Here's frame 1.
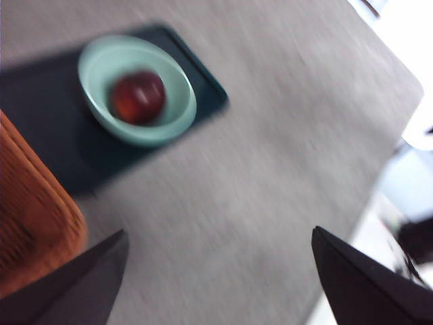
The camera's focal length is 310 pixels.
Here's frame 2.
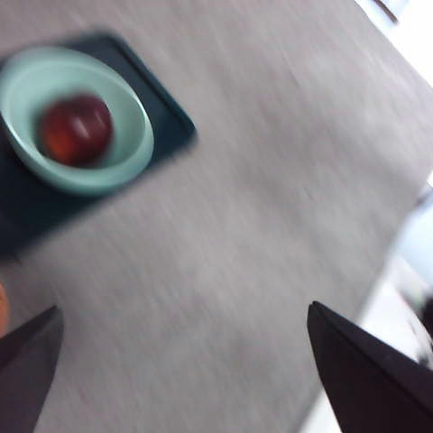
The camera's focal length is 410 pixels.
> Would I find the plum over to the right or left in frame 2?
left
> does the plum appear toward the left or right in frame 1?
left
